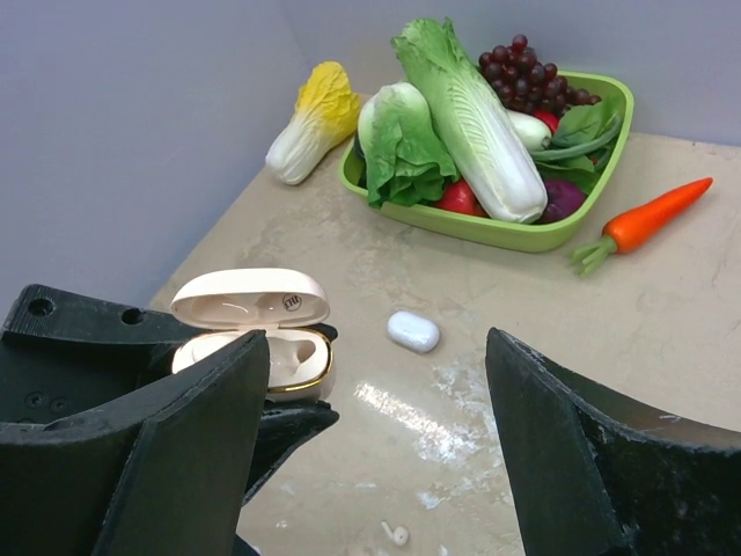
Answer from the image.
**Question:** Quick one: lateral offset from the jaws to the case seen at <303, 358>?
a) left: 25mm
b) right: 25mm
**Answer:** a) left: 25mm

